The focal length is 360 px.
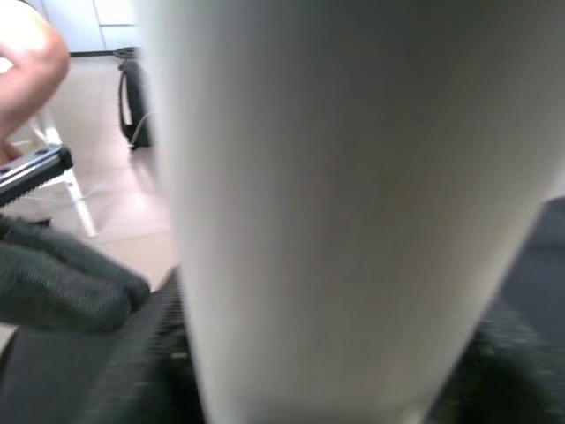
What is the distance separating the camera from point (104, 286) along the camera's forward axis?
0.406 feet

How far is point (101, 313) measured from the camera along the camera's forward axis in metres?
0.12

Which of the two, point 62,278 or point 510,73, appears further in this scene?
point 62,278

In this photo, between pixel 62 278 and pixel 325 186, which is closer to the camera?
pixel 325 186

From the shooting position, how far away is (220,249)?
0.06m

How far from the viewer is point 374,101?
4.3cm

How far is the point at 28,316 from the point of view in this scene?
11.4 cm

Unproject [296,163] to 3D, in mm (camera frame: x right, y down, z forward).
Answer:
(2, -6, 48)

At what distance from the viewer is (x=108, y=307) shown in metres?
0.12

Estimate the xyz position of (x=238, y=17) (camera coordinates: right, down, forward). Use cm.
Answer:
(-0.5, -2.2, 4.1)

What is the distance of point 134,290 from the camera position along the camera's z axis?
13.3 centimetres

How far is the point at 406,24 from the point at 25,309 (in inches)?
5.22

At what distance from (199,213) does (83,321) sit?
0.09m

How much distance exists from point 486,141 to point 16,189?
191 mm

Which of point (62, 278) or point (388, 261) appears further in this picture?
point (62, 278)

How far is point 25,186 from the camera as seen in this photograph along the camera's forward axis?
0.17 metres

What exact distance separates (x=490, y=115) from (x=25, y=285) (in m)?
0.13

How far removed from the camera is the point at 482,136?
0.05 m

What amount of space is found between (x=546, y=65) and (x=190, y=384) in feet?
0.24

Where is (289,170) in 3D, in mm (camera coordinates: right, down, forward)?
(1, -5, 49)
